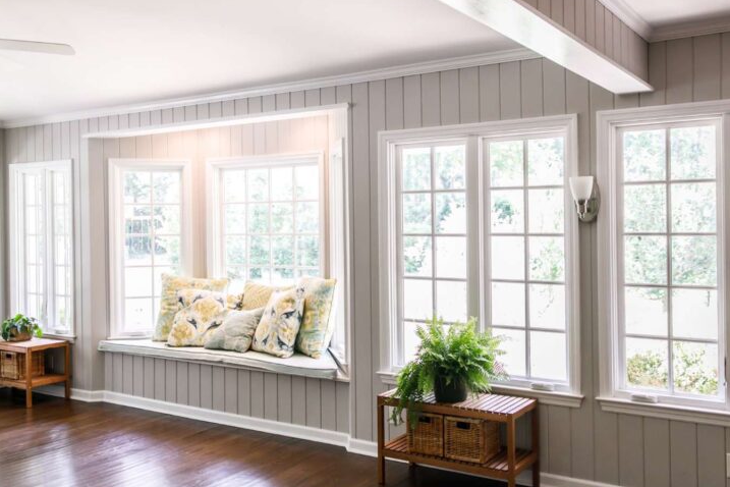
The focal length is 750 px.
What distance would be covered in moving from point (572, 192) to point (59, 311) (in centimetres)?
473

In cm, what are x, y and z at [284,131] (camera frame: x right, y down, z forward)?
(-65, -90, 602)

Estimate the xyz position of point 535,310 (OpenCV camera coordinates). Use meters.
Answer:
(0.97, 0.38, 4.36)

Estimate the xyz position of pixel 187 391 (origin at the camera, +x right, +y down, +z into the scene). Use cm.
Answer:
(-140, 117, 584)

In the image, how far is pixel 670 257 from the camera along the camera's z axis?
4.02 m

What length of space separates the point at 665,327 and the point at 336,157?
264 cm

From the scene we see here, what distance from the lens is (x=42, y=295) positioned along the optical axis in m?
6.76

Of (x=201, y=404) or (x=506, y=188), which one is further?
(x=201, y=404)

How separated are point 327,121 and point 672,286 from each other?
2.87 meters

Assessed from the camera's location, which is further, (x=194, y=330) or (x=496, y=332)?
(x=194, y=330)

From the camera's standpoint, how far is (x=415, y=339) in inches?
188

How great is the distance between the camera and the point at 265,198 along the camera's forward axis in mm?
6155

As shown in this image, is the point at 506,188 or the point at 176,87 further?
the point at 176,87

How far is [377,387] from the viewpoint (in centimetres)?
483

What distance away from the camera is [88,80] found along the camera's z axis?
5454 mm

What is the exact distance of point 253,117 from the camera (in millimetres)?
5453

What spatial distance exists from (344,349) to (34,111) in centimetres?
353

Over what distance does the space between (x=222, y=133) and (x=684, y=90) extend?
3725 millimetres

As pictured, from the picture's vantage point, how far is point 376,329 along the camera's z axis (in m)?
4.85

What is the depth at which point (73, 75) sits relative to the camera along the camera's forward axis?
536 cm

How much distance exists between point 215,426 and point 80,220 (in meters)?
2.23
